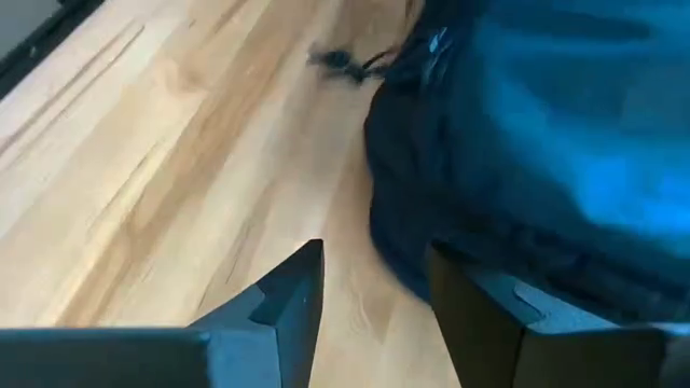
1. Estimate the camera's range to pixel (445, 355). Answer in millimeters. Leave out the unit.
151
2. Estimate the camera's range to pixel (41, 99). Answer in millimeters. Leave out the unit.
190
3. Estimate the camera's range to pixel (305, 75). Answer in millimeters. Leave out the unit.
218
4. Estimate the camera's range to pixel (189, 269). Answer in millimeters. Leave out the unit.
156
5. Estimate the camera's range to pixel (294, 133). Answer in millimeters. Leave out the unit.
198
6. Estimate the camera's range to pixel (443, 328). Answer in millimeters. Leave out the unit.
92
